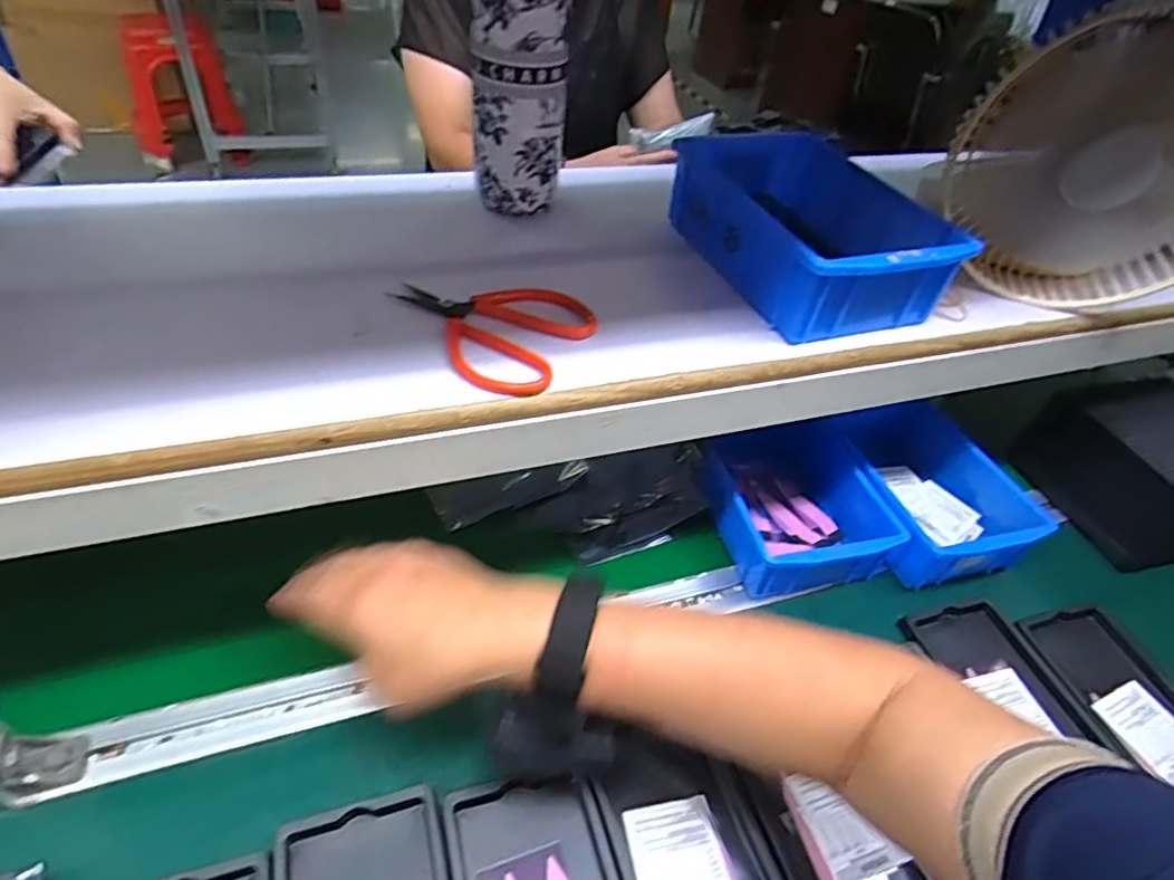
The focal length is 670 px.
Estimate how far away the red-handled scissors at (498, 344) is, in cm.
41.0
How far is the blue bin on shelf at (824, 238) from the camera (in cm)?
48.5
